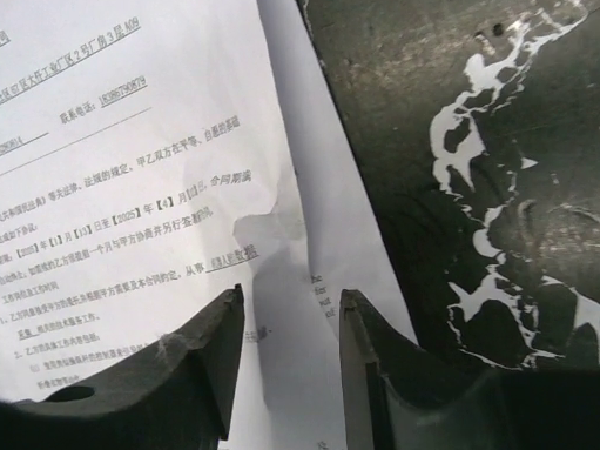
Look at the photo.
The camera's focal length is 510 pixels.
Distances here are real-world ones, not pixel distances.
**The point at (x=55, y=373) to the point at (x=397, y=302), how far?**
170 mm

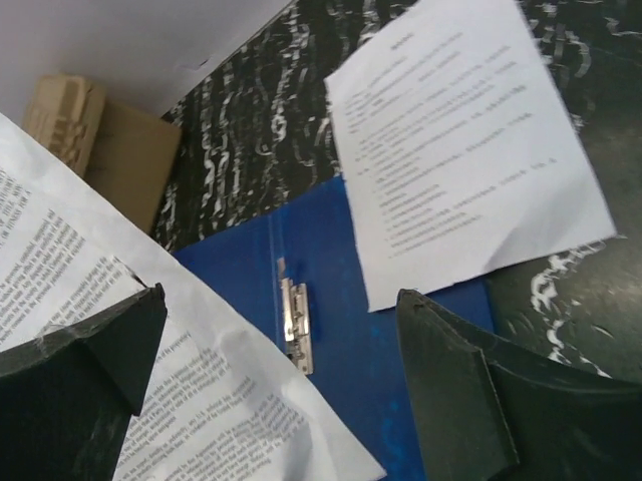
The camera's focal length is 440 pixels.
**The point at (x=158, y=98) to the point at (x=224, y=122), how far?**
245 mm

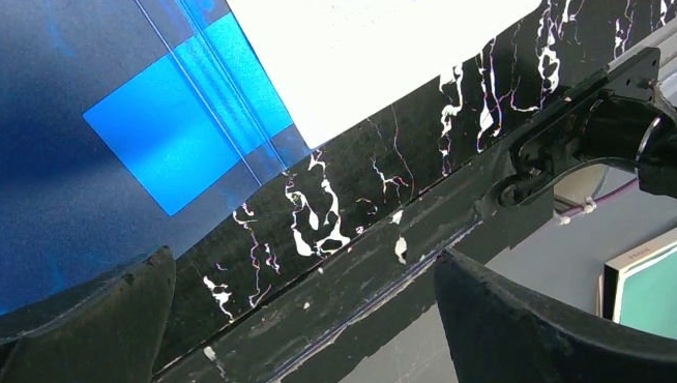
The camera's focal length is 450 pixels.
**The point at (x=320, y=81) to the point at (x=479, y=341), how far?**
191 mm

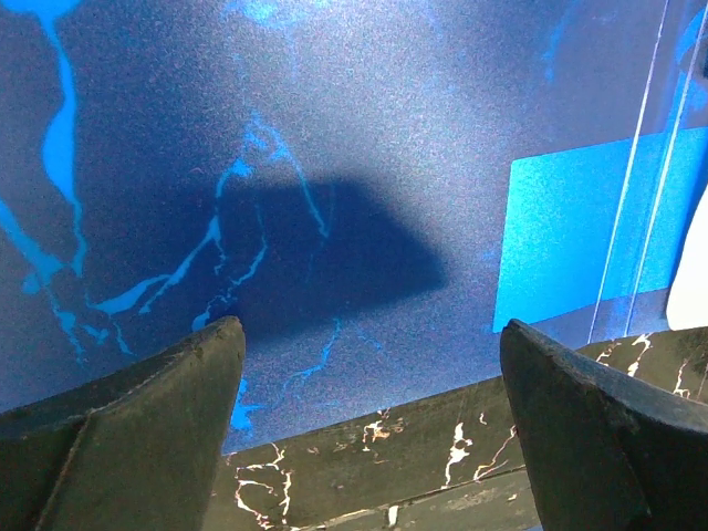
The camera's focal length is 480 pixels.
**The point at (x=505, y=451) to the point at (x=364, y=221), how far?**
155 mm

